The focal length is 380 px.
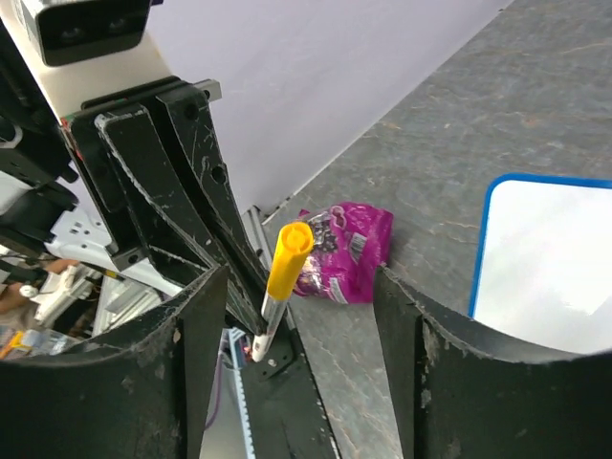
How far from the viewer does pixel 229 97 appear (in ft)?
2.287

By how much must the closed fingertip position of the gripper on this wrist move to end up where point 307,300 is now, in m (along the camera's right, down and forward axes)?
(0.007, 0.092, 0.435)

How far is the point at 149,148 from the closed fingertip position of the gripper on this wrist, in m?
0.088

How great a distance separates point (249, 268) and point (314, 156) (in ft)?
2.142

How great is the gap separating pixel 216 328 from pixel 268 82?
647mm

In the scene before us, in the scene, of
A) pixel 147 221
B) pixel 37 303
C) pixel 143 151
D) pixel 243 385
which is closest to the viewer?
pixel 143 151

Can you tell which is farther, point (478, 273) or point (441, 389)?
point (478, 273)

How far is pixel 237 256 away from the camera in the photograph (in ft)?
0.615

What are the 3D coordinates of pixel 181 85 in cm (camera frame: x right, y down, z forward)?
(-6.0, -7.0, 18.0)

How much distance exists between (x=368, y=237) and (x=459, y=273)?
124 mm

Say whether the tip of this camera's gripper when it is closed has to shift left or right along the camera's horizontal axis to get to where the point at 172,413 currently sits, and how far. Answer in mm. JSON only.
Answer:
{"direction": "left", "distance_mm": 29}

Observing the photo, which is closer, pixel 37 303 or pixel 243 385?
pixel 243 385

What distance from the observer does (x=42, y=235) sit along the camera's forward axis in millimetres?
455

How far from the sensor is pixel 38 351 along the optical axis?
0.787 m

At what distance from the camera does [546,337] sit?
0.958 ft

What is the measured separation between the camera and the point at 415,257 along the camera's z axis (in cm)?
50.1

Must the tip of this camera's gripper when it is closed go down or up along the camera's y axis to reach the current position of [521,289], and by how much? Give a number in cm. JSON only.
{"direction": "down", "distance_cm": 3.0}

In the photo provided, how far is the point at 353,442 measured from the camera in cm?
41.8

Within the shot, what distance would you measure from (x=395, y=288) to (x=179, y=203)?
4.31 inches

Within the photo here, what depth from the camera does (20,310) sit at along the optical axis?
1402 millimetres

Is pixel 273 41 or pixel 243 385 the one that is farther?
pixel 273 41

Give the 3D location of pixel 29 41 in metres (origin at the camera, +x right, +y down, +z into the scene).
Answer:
(-0.110, -0.075, 0.148)

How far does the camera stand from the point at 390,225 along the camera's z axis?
1.681ft

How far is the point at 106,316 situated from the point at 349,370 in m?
0.835

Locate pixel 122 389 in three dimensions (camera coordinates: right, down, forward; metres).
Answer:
(-0.031, 0.027, 0.064)

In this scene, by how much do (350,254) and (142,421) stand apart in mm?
438

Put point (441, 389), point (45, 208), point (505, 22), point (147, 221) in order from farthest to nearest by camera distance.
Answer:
point (505, 22) > point (45, 208) > point (147, 221) > point (441, 389)
